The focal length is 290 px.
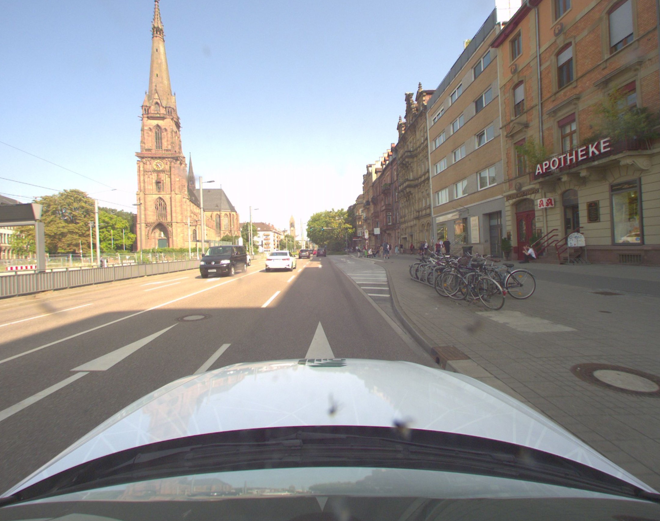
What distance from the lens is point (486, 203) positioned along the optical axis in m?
23.5

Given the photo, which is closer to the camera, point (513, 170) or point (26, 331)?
point (26, 331)

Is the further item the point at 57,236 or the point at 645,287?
the point at 57,236

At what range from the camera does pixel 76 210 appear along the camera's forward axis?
6955cm

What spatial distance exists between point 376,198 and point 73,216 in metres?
72.9

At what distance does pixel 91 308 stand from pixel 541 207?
70.9 feet

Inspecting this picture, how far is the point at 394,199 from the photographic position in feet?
167

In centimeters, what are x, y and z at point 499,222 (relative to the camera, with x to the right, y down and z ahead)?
(1291, -290, 2302)

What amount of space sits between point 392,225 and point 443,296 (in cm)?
4537

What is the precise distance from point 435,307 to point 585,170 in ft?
42.0

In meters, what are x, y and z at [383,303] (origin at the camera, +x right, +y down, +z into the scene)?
(1.42, 1.13, 8.08)

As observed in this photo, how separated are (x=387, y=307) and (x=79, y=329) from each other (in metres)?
6.71

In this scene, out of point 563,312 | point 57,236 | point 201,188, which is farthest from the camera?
point 57,236

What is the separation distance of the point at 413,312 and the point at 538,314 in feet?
7.55

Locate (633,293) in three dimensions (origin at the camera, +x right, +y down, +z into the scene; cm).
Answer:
(780, 82, 798)

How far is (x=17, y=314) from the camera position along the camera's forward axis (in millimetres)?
8181

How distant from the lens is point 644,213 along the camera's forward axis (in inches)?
488

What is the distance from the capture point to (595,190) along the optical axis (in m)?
14.4

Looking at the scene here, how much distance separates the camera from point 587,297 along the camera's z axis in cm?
760

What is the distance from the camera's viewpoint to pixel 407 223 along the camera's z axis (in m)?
43.2

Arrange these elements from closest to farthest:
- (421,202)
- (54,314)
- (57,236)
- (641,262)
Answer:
1. (54,314)
2. (641,262)
3. (421,202)
4. (57,236)

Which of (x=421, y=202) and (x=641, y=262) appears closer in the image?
(x=641, y=262)

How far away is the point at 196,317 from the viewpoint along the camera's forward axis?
6.63 metres
